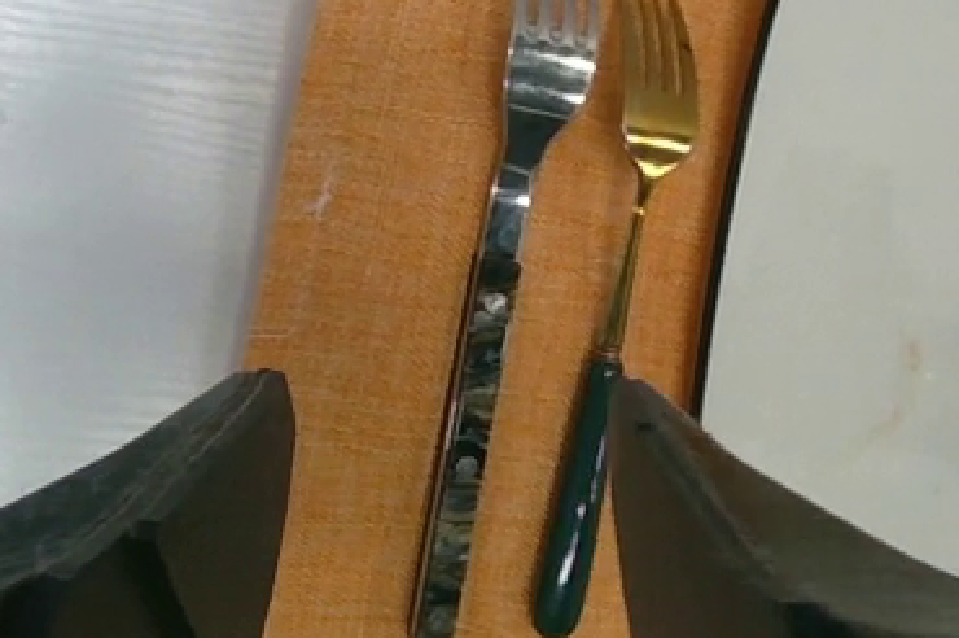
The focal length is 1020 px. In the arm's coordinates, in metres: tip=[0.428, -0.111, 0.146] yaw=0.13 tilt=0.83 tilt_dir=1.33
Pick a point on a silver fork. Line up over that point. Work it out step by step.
Silver fork: at (506, 299)
Spot straight below the gripper: (298, 284)
Offset right in the image ≈ 0.054 m
Offset up in the image ≈ -0.005 m
Image right, in the arm's axes = (cos(yaw), sin(yaw)) = (cos(0.13), sin(0.13)) = (0.992, 0.130)
Image up, in the arm's axes = (-sin(yaw), cos(yaw)) = (-0.130, 0.992)
Move = offset right * image right + offset up * image up = 0.054 * (0.992, 0.130) + (-0.005) * (-0.130, 0.992) = (0.054, 0.002) m
Goal = tip + move = (0.428, -0.111) + (0.054, 0.002) = (0.482, -0.109) m
Distance to move = sqrt(0.054^2 + 0.002^2) = 0.054 m
Lined up already (within 0.02 m)? 0.054 >= 0.02, so no
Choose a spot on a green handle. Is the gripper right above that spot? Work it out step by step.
Green handle: at (579, 499)
Spot straight below the gripper: (298, 284)
Offset right in the image ≈ 0.077 m
Offset up in the image ≈ -0.062 m
Image right, in the arm's axes = (cos(yaw), sin(yaw)) = (cos(0.13), sin(0.13)) = (0.992, 0.130)
Image up, in the arm's axes = (-sin(yaw), cos(yaw)) = (-0.130, 0.992)
Move = offset right * image right + offset up * image up = 0.077 * (0.992, 0.130) + (-0.062) * (-0.130, 0.992) = (0.084, -0.051) m
Goal = tip + move = (0.428, -0.111) + (0.084, -0.051) = (0.512, -0.162) m
Distance to move = sqrt(0.084^2 + (-0.051)^2) = 0.098 m
Lined up (within 0.02 m)? 0.098 >= 0.02, so no
